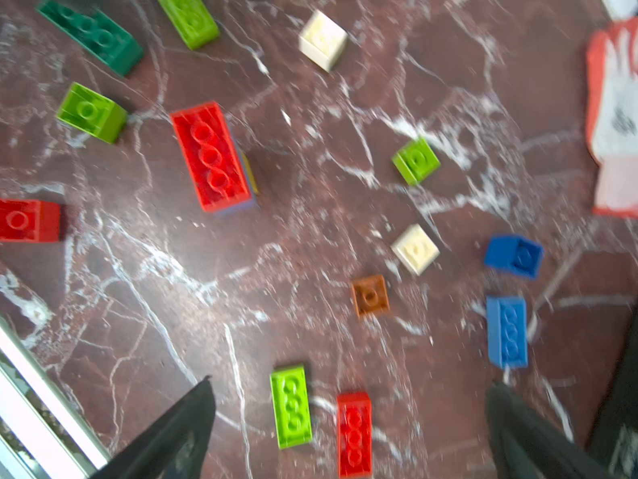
To help someone find the lime oblong brick seen at column 288, row 379, should I tell them to look right of the blue brick seen at column 506, row 310 in the image?
1. no 2. yes
1
If the photo is flipped horizontally, on which side of the blue brick seen at column 506, row 310 would the lime oblong brick seen at column 288, row 379 appear: right or left?
1. left 2. right
2
